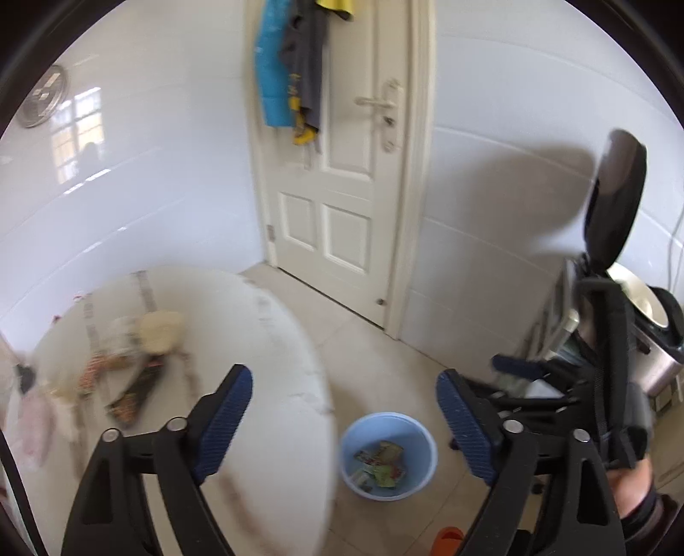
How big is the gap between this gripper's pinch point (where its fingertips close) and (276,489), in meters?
0.119

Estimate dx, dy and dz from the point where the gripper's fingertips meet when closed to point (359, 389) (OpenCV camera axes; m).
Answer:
(0.057, 0.332, 0.885)

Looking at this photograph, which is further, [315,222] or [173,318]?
[315,222]

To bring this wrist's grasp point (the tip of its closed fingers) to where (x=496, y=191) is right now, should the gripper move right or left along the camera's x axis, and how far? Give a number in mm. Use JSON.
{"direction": "right", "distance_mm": 400}

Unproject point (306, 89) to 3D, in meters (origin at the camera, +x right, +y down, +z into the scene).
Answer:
(-0.128, -0.673, 0.708)

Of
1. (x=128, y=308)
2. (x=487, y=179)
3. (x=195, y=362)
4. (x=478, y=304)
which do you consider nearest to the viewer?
(x=195, y=362)

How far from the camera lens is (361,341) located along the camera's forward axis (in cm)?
121.0

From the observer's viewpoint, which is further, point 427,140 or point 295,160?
point 295,160

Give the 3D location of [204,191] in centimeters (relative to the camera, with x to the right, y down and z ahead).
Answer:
(-71.3, -52.2, 118.9)

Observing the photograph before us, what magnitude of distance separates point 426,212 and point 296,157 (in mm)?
639

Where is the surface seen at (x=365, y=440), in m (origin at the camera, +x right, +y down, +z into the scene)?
(0.058, 0.411, 0.697)

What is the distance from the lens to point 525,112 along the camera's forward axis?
0.435 metres

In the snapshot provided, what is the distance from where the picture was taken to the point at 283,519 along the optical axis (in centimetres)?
13.7

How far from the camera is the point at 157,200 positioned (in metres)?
1.011

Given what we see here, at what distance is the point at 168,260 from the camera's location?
1180 millimetres

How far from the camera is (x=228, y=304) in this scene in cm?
32.4

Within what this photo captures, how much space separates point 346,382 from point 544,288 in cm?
78.6

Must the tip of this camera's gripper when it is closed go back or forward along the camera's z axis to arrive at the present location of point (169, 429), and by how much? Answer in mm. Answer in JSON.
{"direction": "back", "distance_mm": 64}

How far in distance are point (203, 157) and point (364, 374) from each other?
49.77 inches

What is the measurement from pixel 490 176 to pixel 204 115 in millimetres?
1252

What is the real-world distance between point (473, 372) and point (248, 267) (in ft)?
4.484

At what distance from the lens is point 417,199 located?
0.783 meters

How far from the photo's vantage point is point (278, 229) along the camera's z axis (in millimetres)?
1442

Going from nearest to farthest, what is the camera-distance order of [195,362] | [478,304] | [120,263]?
[195,362]
[478,304]
[120,263]

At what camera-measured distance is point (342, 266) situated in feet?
4.000

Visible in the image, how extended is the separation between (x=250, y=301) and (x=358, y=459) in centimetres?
63.8

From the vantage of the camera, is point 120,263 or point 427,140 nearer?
point 427,140
